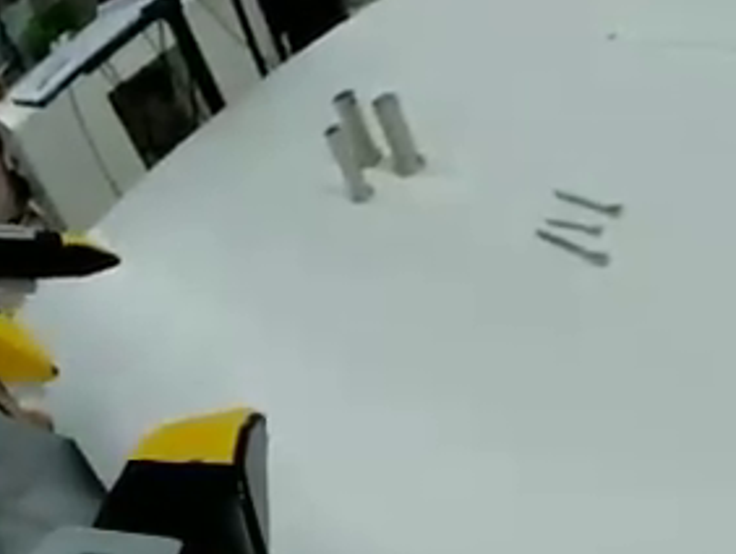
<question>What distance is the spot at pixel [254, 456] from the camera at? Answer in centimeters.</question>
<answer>Its depth is about 10.4 centimeters.</answer>
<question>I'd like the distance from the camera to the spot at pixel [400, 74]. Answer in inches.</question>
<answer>I'd estimate 23.2 inches.</answer>
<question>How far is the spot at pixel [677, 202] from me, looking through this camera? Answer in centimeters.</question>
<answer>The depth is 29.6 centimeters.</answer>
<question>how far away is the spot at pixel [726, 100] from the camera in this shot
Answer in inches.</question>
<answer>13.5 inches.</answer>
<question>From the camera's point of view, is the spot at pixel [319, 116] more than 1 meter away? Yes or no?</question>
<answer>no</answer>
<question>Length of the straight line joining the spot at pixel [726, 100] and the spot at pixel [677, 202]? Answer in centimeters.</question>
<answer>It comes to 13.2 centimeters.</answer>
